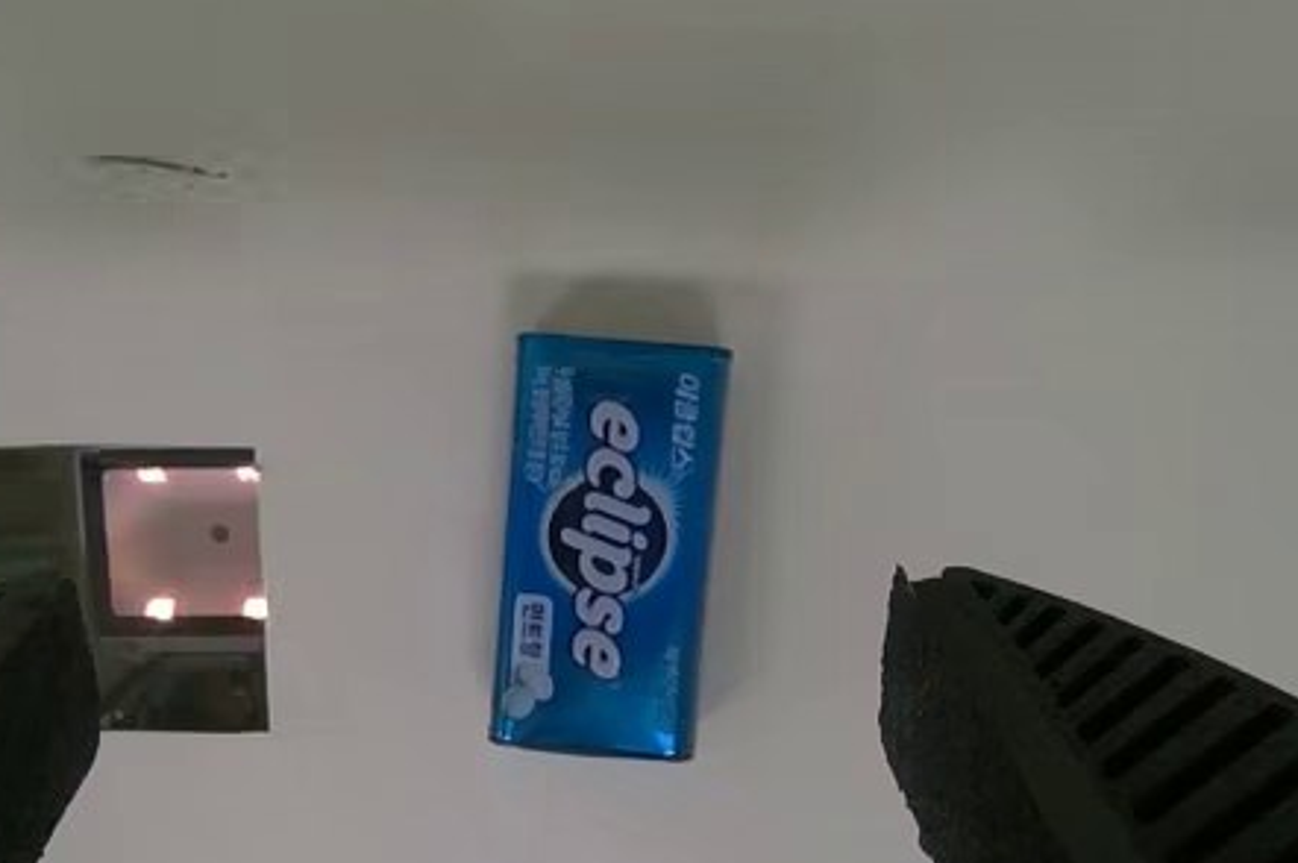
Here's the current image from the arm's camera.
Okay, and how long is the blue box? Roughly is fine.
76 mm
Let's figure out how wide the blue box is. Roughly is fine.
36 mm
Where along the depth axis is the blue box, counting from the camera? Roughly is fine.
209 mm
